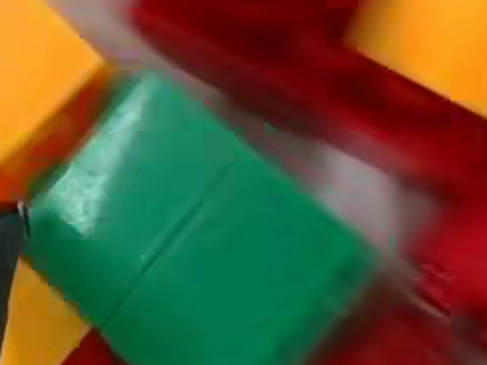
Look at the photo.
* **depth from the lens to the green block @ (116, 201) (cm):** 10
